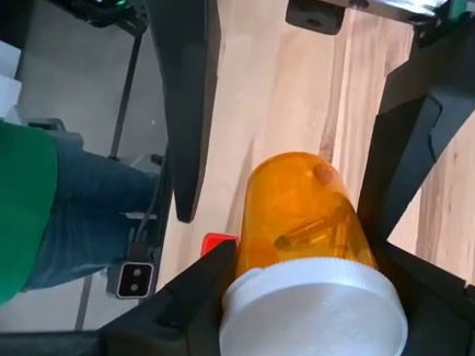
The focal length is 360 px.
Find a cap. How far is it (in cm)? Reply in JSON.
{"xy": [312, 334], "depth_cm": 7.5}
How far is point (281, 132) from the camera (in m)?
0.363
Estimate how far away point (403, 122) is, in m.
0.098
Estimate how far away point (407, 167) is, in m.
0.096
